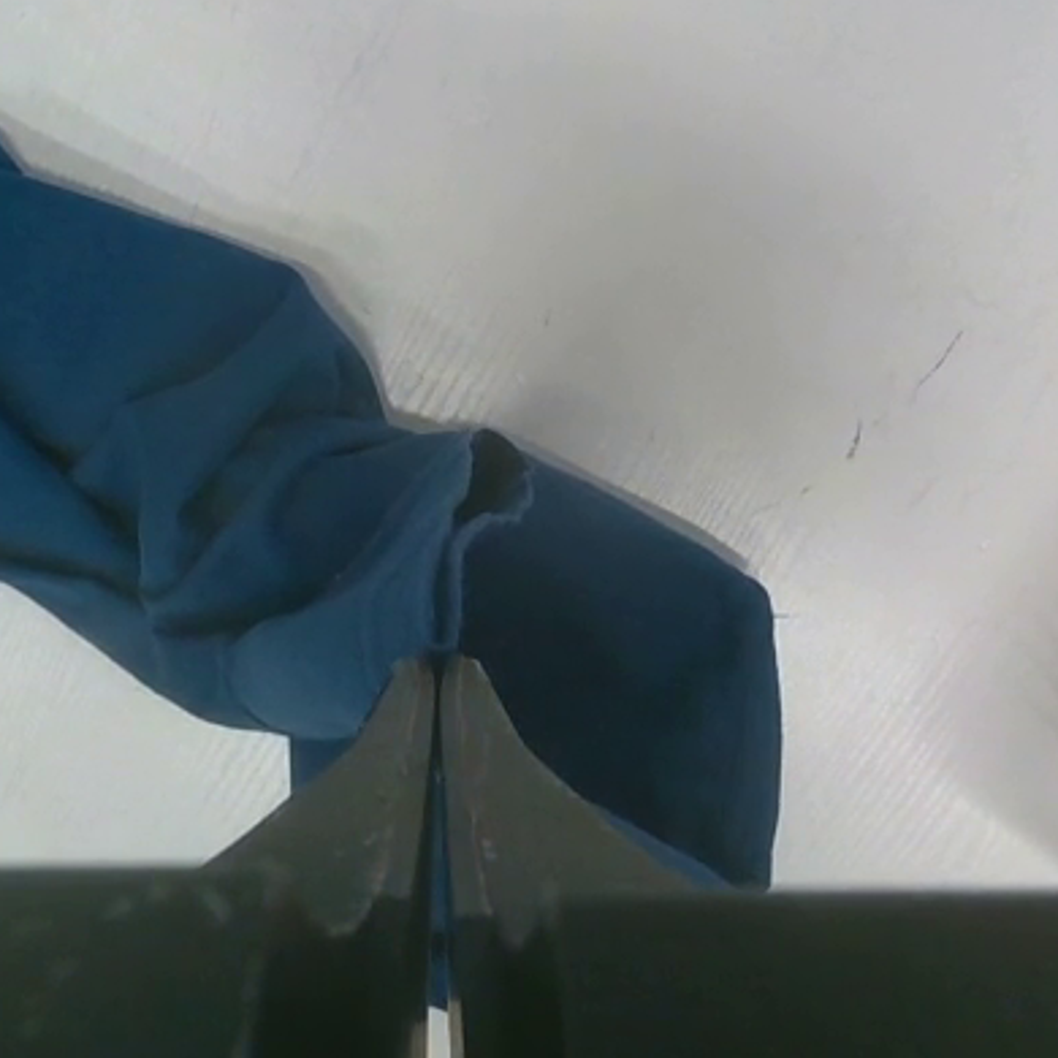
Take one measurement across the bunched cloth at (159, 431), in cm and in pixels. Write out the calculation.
Real size ≈ 15.7 cm
Edge pixels: (54, 616), (260, 256)
Apparent size = sqrt((260 - 54)^2 + (616 - 256)^2) = 415 px
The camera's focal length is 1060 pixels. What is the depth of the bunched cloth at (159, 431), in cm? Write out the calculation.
Distance from the camera = focal length * real size / apparent size = 1060 * 15.7 / 415 = 40.1 cm
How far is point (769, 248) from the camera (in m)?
0.369
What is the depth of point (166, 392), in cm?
37.0
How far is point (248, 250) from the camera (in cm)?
37.7
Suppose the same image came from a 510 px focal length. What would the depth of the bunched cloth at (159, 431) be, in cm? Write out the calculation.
Distance from the camera = focal length * real size / apparent size = 510 * 15.7 / 415 = 19.3 cm
